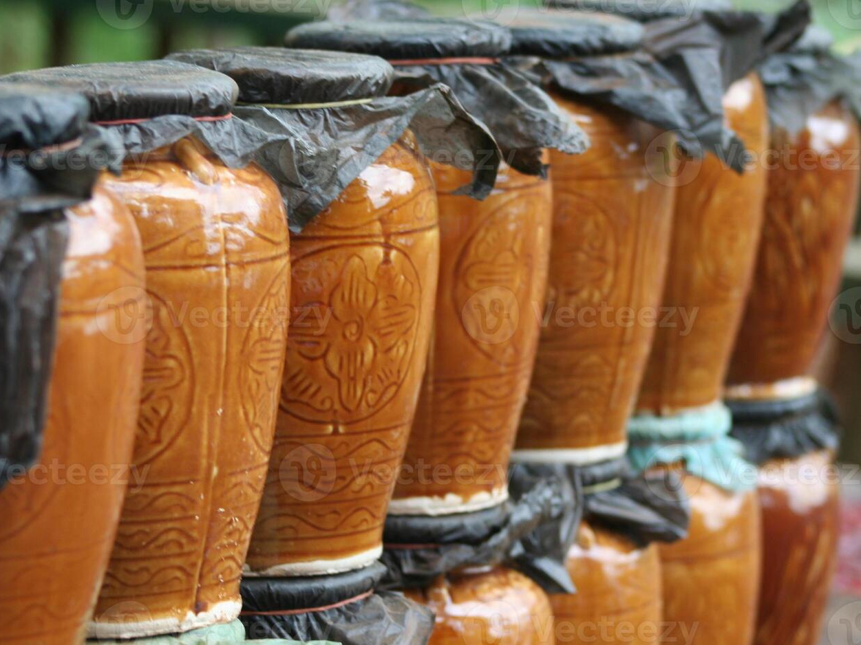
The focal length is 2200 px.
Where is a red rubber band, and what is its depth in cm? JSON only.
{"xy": [309, 609], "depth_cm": 160.4}
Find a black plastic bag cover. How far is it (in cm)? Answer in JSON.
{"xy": [343, 122], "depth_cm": 154.2}
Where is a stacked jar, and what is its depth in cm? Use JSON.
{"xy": [189, 344], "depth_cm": 140.7}
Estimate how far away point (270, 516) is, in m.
1.59
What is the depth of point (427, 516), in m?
1.74
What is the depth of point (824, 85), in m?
2.25
